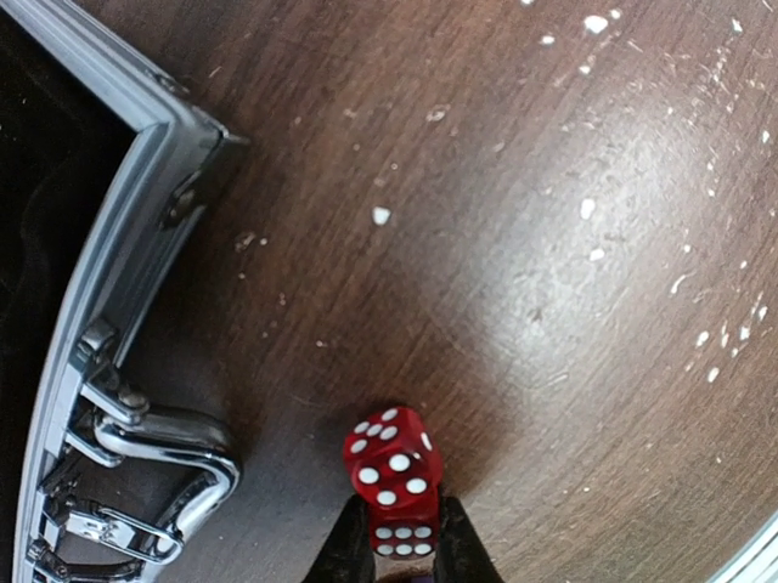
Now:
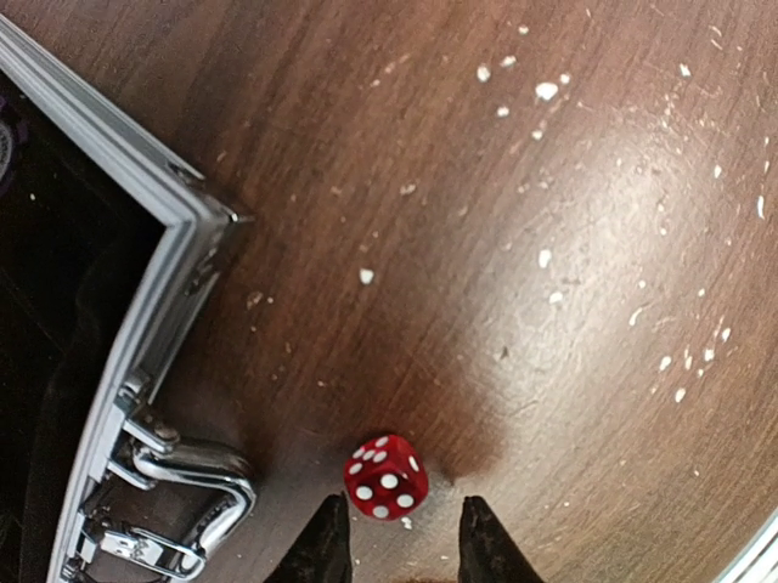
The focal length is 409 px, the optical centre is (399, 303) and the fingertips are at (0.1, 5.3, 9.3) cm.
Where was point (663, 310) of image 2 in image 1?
[705, 279]
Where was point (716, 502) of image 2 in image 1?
[732, 491]
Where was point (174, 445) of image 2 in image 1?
[142, 414]
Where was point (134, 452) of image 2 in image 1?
[95, 422]
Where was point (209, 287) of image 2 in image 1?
[191, 223]
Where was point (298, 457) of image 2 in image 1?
[289, 430]
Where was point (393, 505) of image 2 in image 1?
[401, 491]
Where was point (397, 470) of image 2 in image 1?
[408, 449]
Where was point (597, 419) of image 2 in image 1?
[629, 397]
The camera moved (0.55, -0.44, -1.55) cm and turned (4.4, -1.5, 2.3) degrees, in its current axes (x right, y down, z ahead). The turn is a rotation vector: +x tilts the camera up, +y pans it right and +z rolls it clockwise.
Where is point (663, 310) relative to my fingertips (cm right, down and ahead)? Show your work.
In image 1: (705, 279)
Lens distortion: too large to triangulate
Depth ≈ 9.4 cm
Right of the camera ≈ 7.0 cm
Down from the camera ≈ 0.2 cm
Offset = (right, down, depth) − fingertips = (7.0, 0.2, 9.4) − (0.1, 5.3, 9.3) = (6.9, -5.1, 0.1) cm
Is that point where the fingertips would close? no
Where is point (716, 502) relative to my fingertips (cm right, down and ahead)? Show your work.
In image 1: (732, 491)
Lens distortion: too large to triangulate
Depth ≈ 10.8 cm
Right of the camera ≈ 11.8 cm
Down from the camera ≈ 7.4 cm
Offset = (right, down, depth) − fingertips = (11.8, 7.4, 10.8) − (0.1, 5.3, 9.3) = (11.7, 2.1, 1.5) cm
Is that point where the fingertips would close? no
